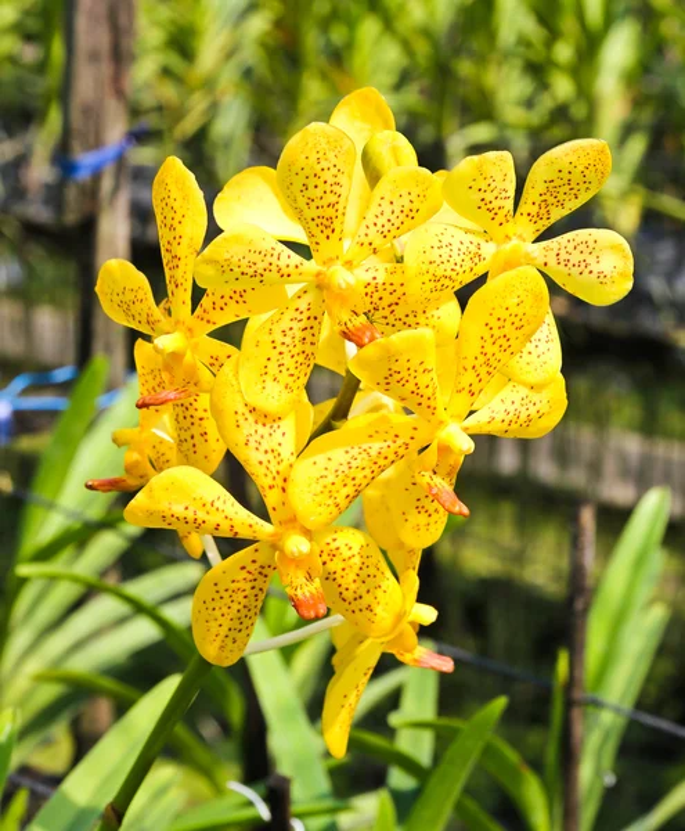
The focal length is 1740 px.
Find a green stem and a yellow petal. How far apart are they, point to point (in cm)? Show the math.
Green stem: pixel (155, 743), depth ≈ 41.5 cm
Yellow petal: pixel (256, 441), depth ≈ 40.9 cm
Gap in the image plane ≈ 7.6 cm
Depth gap = 41.5 − 40.9 = 0.6 cm
Straight-line distance = √(gap in the image plane² + depth gap²) = √(7.6² + 0.6²) = 7.6 cm
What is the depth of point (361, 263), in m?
0.417
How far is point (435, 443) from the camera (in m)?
0.405
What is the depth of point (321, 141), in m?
0.397
